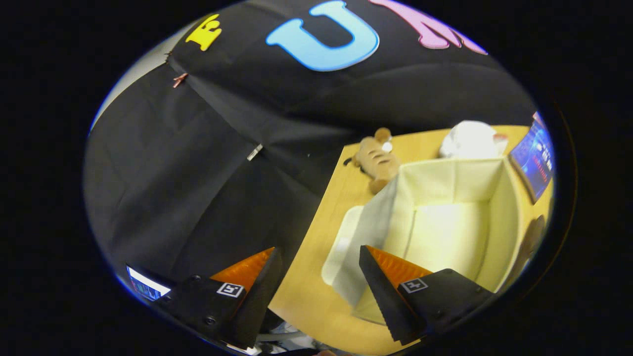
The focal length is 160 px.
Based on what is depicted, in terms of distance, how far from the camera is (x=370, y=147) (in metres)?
0.501

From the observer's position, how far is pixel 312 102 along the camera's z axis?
557 millimetres

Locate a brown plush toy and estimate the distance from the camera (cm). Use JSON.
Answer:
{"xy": [375, 160], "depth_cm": 44.5}

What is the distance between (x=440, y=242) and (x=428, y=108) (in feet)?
1.555

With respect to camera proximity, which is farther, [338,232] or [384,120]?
[384,120]

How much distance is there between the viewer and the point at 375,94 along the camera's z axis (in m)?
0.440

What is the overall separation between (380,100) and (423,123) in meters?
0.185

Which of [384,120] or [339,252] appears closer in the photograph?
[339,252]

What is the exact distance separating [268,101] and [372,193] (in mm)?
607

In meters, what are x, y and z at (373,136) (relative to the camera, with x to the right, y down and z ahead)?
(0.222, -0.229, 0.623)

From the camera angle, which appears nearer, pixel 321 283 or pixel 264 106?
pixel 321 283

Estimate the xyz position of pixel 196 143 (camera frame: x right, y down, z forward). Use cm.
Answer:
(-59.2, -22.4, 58.4)

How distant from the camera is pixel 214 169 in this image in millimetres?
654

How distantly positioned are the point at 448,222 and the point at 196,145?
0.962 m

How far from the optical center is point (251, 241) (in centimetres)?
74.2

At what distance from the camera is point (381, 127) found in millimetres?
566

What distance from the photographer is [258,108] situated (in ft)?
2.128

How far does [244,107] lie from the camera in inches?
25.71

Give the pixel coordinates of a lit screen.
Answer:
[534, 158]
